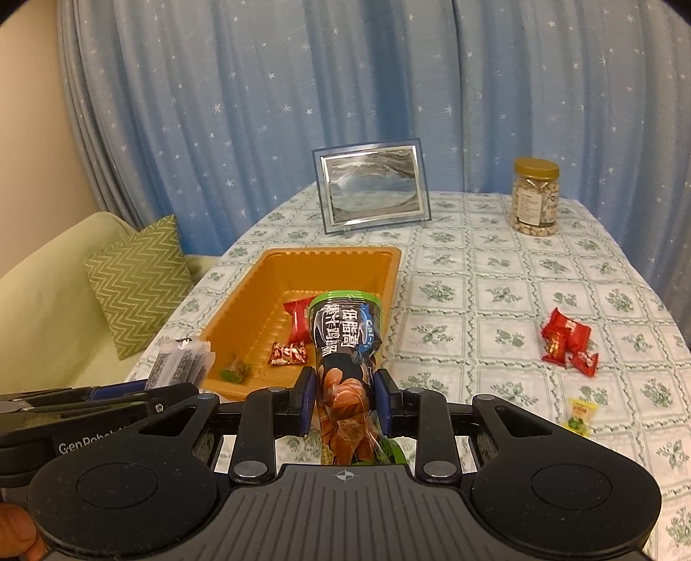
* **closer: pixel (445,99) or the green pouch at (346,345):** the green pouch at (346,345)
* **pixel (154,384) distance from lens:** 0.178 m
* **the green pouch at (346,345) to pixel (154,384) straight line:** 0.131 m
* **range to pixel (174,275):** 0.934 m
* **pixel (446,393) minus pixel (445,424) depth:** 0.241 m
